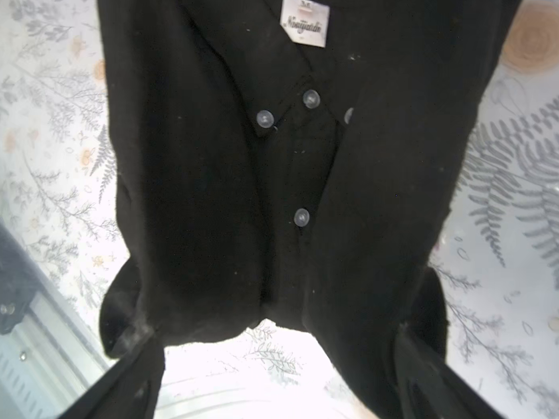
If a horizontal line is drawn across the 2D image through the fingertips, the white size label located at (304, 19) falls above it.
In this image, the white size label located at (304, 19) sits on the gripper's right.
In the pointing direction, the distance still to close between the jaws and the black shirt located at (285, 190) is 3.9 inches.
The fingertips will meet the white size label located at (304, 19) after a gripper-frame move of 0.8 inches right, 4.1 inches up and 6.0 inches forward.
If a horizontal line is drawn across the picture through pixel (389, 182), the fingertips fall below it.
